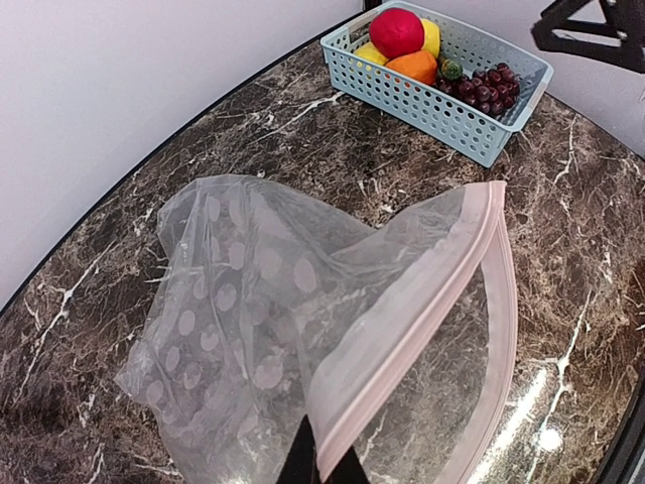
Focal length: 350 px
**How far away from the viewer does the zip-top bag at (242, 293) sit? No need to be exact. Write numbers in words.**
thirty-six centimetres

